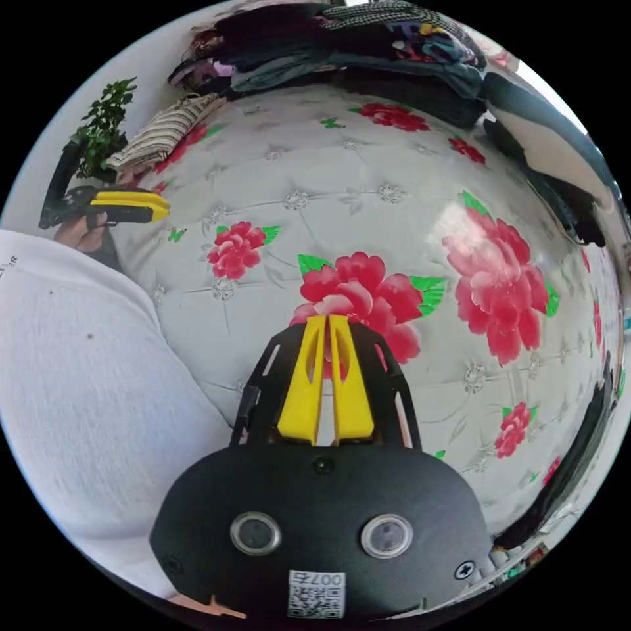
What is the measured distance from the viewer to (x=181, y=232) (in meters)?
0.284

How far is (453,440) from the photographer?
0.600ft

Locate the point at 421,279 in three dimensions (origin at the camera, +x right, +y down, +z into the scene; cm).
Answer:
(14.4, -5.4, 21.7)

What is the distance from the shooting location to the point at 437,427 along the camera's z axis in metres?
0.192

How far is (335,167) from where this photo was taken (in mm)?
252

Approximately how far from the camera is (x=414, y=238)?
22.3 centimetres

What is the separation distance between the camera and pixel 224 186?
0.283 metres

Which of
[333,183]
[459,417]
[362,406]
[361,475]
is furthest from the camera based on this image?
[333,183]

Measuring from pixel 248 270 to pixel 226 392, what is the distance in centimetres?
17.8

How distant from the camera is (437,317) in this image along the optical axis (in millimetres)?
209

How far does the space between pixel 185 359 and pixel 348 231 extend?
314 mm

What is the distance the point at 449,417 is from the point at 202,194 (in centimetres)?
58.4

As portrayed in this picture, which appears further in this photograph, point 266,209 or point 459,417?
point 266,209

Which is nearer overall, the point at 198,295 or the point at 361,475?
the point at 361,475

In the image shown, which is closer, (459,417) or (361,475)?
(361,475)

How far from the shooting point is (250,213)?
26.4 centimetres

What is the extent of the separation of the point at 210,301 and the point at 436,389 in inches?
13.47

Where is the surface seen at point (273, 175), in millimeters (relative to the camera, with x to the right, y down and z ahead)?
(-71, -260, 268)

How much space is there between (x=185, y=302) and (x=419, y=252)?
0.365 metres

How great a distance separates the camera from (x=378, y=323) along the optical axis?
22.0cm

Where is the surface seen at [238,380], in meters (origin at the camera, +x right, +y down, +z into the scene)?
(-0.102, 0.082, 0.234)

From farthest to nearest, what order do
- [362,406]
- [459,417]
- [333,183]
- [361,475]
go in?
[333,183]
[459,417]
[362,406]
[361,475]

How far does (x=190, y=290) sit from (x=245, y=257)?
11.0 cm
